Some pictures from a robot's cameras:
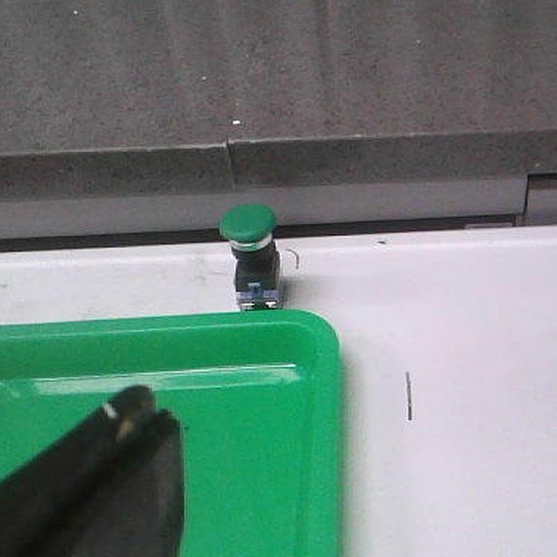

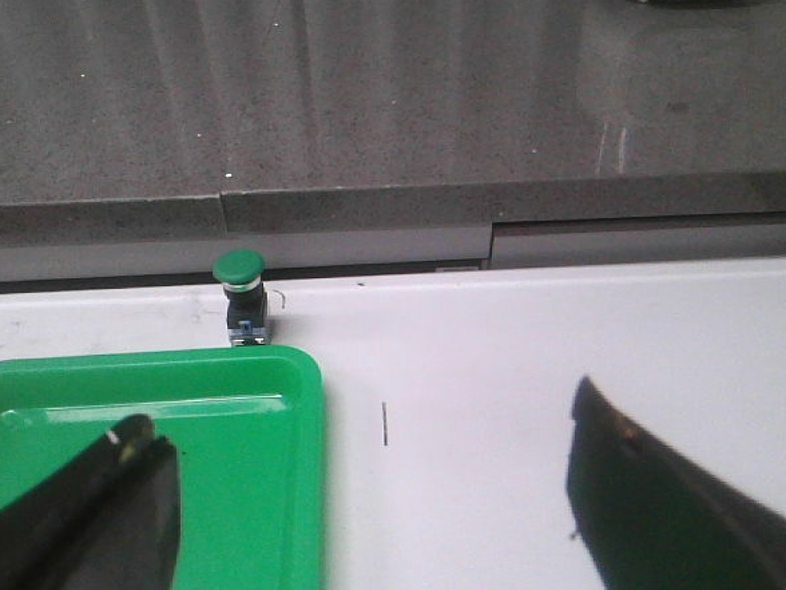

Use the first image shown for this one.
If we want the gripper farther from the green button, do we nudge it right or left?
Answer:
right
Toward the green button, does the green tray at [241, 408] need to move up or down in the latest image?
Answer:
up
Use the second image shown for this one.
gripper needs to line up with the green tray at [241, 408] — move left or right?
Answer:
left
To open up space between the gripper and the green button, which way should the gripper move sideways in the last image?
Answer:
right
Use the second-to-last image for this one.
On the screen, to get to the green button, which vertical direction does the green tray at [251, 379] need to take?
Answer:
up
